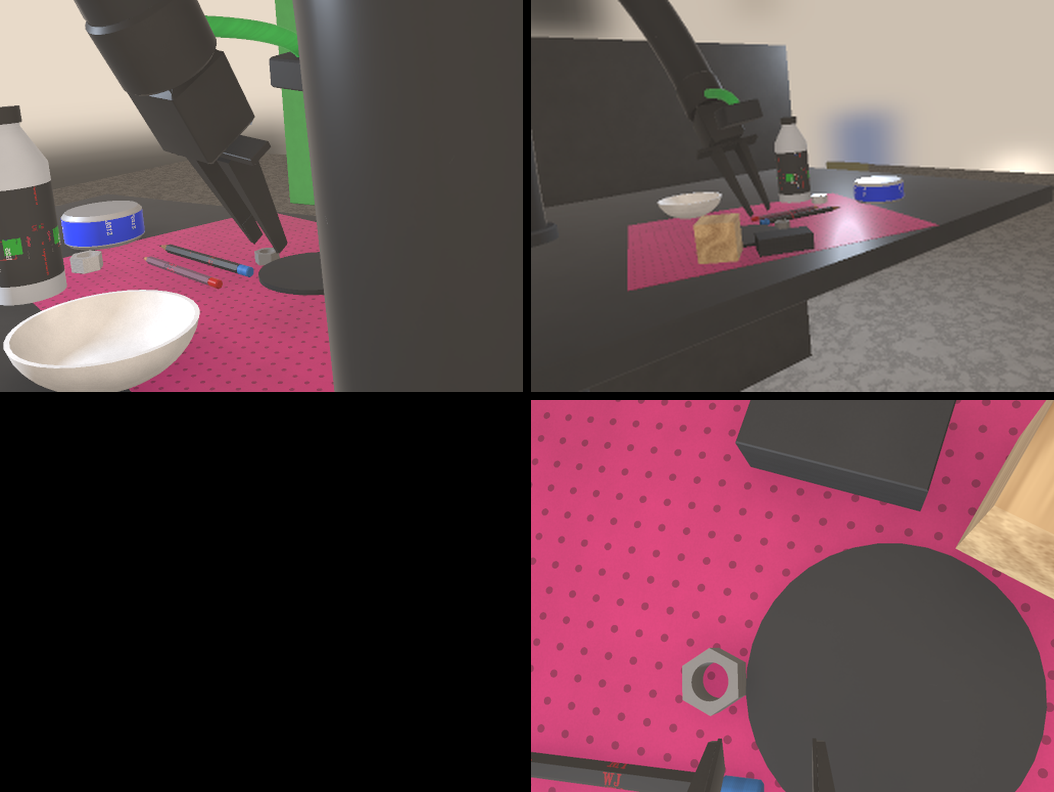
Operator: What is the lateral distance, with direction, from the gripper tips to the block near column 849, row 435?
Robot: right 2.5 centimeters
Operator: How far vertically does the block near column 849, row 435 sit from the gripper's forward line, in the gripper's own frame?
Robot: up 8.0 centimeters
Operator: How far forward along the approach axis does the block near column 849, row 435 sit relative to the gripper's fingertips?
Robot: roughly 5.4 centimeters
